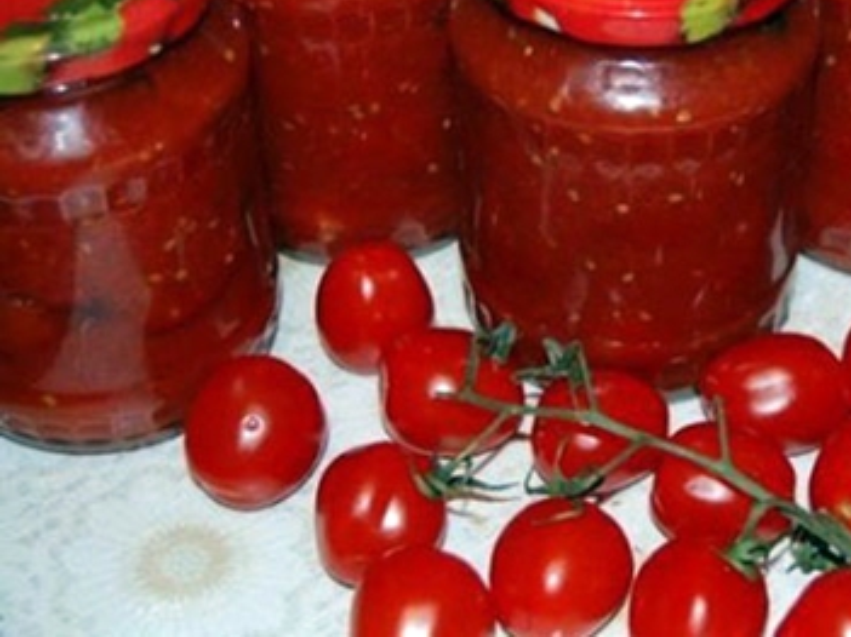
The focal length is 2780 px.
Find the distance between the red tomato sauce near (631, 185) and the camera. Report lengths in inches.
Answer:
Around 26.6 inches
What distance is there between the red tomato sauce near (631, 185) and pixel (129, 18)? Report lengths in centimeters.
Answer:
Around 12.7 centimeters
